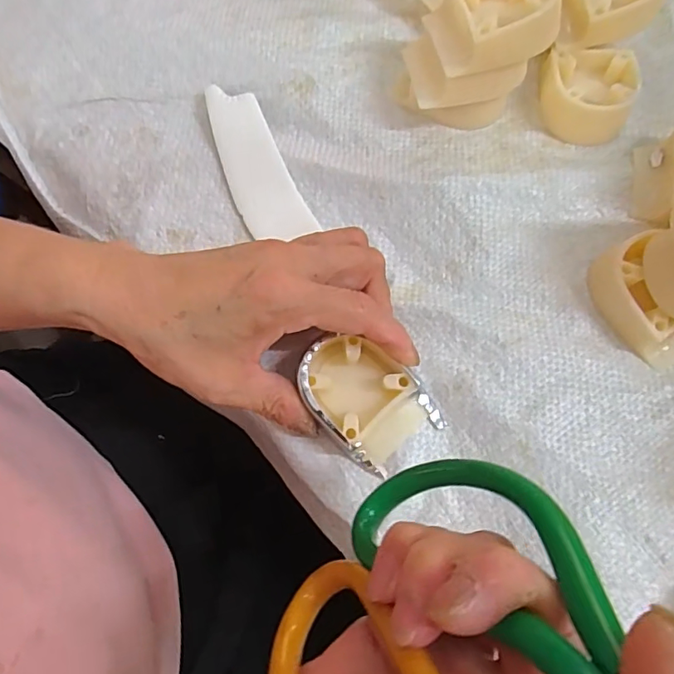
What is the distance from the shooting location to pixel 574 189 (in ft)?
0.91

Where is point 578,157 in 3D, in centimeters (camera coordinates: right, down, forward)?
(13.5, -10.0, 28.8)

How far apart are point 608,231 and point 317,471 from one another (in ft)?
0.65

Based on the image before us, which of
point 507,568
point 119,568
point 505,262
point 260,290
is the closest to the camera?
point 507,568

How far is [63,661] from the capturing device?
0.20 meters

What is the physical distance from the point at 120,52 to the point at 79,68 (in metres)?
0.03

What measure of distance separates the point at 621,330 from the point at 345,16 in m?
0.24

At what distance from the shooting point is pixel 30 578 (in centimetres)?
19.8

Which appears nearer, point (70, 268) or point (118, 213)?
point (70, 268)

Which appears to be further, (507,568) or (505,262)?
(505,262)

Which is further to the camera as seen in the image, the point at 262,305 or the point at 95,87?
the point at 95,87

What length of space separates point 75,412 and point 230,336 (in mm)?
183

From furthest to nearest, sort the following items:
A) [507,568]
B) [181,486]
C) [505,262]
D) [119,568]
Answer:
[181,486], [505,262], [119,568], [507,568]

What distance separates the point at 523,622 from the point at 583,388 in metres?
0.14

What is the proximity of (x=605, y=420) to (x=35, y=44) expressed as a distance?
1.248ft

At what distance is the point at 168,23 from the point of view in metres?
0.31

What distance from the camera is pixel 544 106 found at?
0.30m

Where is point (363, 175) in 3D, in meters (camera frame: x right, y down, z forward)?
(0.015, -0.088, 0.283)

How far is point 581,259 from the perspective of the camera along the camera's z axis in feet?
0.88

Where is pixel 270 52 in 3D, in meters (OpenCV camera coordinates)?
(-0.039, -0.168, 0.305)

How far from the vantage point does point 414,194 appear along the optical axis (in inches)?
10.94

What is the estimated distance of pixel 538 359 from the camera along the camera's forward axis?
0.25 meters

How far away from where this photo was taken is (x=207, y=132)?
301 millimetres
